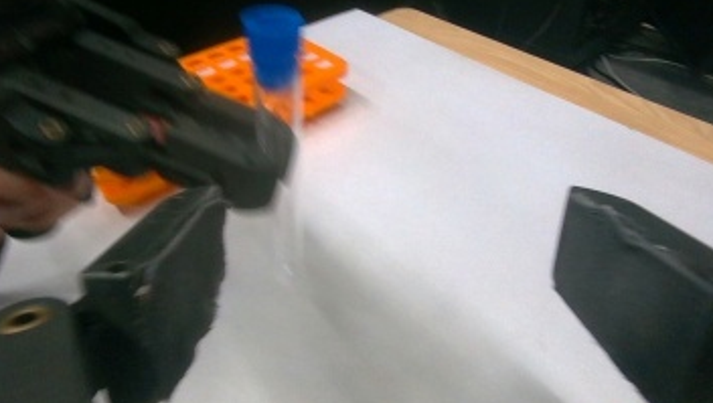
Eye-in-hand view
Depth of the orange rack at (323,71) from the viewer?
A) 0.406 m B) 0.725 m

A)

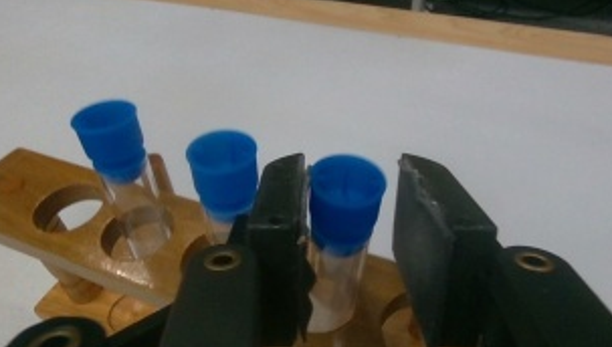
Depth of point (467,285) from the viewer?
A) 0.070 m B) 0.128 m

A)

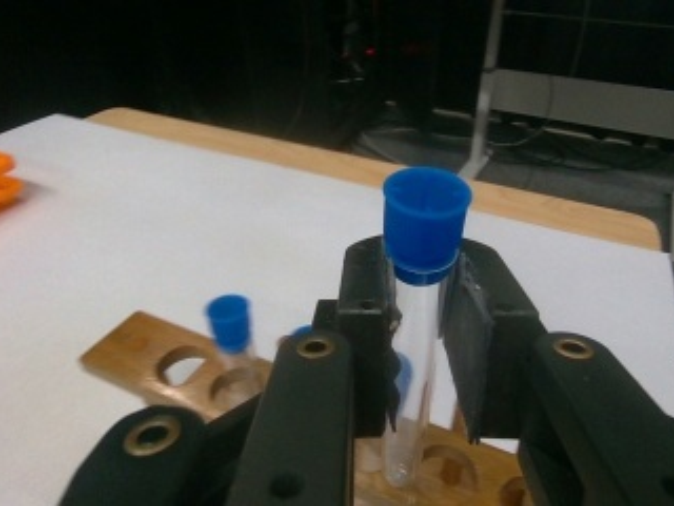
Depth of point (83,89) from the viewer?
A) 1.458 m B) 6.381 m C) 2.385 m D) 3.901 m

A)

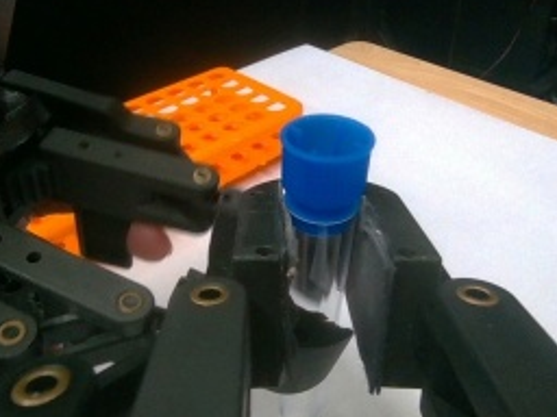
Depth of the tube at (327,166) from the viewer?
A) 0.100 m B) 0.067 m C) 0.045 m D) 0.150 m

B)

